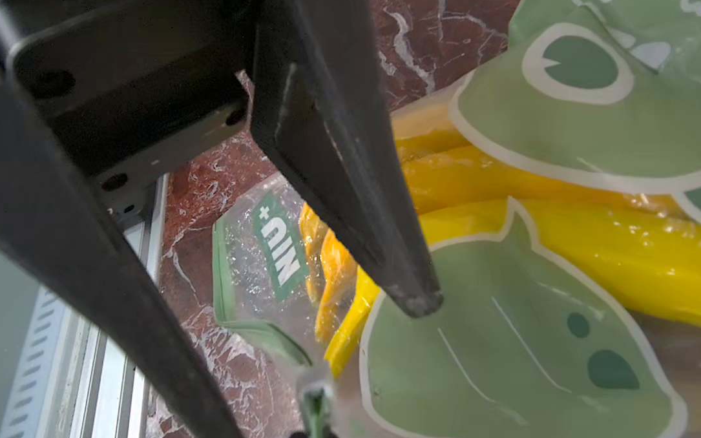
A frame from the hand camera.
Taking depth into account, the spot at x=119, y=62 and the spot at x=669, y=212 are 0.176 metres apart.
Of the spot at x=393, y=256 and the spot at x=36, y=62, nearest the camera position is the spot at x=36, y=62.
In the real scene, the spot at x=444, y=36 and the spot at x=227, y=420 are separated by 0.317 metres, point to point.
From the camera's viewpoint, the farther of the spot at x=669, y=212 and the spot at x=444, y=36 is the spot at x=444, y=36.
